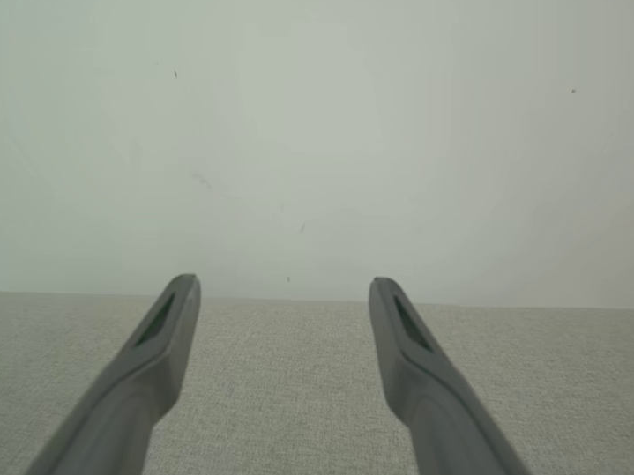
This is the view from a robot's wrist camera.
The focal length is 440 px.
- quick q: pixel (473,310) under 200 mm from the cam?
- No.
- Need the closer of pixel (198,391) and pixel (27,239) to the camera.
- Pixel (198,391).
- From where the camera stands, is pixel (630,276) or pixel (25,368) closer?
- Pixel (25,368).
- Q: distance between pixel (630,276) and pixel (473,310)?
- 398 mm.
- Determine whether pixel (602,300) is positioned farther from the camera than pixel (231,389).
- Yes.
